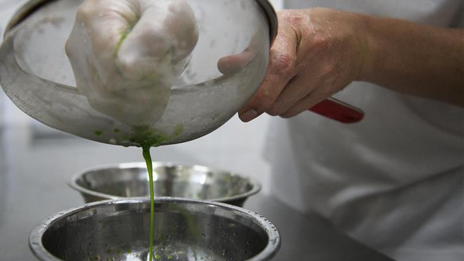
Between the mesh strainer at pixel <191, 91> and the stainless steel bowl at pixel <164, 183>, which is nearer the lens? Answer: the mesh strainer
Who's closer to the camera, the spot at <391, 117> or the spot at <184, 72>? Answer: the spot at <184, 72>
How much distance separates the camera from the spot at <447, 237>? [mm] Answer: 796 mm
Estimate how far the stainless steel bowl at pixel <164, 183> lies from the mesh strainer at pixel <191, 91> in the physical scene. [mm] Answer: 196 mm
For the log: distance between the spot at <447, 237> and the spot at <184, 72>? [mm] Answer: 410 mm
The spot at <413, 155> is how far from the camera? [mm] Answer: 800 mm
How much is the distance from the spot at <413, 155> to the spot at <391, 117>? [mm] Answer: 51 mm
